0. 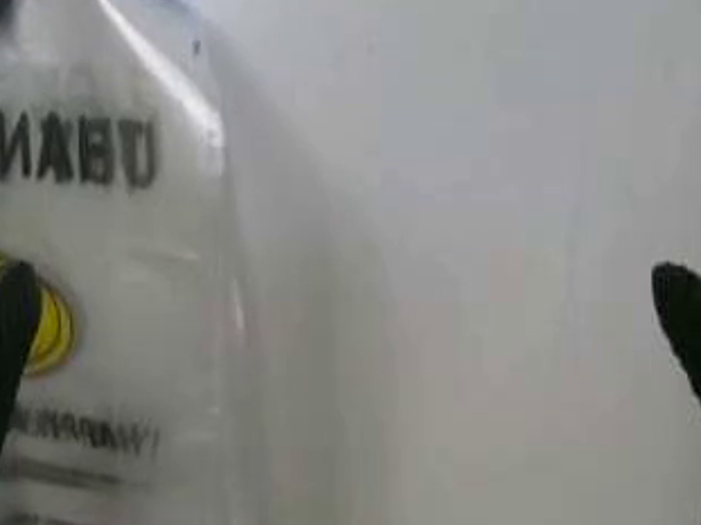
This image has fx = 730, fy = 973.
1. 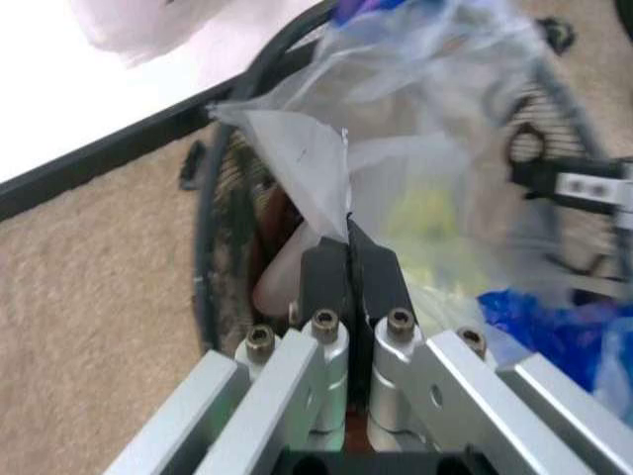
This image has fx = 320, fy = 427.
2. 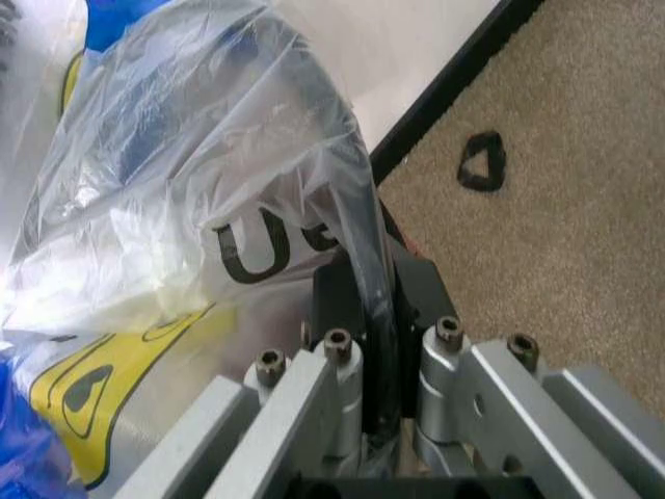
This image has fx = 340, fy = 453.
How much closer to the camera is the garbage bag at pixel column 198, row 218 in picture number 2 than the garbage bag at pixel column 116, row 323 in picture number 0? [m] 0.321 m.
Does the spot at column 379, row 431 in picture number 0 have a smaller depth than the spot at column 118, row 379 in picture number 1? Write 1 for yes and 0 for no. 0
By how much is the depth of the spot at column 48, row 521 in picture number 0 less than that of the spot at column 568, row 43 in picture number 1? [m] 0.082 m.
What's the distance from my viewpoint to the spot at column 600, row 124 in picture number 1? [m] 0.525 m.
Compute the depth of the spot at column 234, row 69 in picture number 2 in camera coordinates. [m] 0.116 m.
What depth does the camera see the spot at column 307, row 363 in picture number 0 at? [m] 0.517 m.
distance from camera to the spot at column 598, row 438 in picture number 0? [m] 0.562 m.
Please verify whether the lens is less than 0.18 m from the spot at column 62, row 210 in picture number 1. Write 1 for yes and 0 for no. 0
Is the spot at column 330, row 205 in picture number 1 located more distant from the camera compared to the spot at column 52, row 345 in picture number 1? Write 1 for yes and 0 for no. 0
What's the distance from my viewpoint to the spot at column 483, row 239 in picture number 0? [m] 0.522 m.
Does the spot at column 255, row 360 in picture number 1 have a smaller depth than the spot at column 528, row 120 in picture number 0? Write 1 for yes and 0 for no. 1
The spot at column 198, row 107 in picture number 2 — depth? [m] 0.120 m.
